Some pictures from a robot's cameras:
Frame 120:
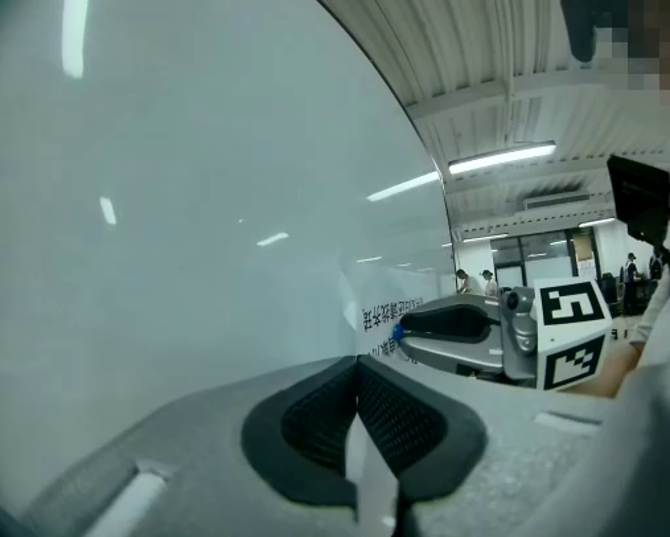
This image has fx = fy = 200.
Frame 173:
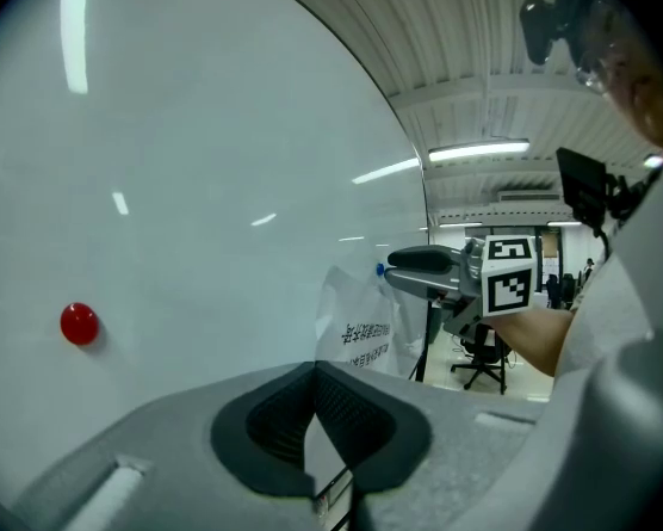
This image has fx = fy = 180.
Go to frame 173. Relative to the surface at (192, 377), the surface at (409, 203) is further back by 38.7 centimeters.
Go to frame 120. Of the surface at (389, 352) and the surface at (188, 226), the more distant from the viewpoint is the surface at (389, 352).
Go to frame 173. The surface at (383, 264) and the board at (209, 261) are 25.2 centimeters apart.
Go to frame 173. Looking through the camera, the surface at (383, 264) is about 28.8 centimeters away.
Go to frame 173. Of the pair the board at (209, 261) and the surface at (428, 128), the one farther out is the surface at (428, 128).
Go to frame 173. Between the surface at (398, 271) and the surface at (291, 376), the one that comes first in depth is the surface at (291, 376).
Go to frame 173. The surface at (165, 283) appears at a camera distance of 6.4 centimeters.
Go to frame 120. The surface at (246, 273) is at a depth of 8.7 centimeters.
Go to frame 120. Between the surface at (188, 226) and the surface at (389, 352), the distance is 18.6 centimeters.
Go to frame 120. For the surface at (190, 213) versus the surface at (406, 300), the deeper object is the surface at (406, 300).
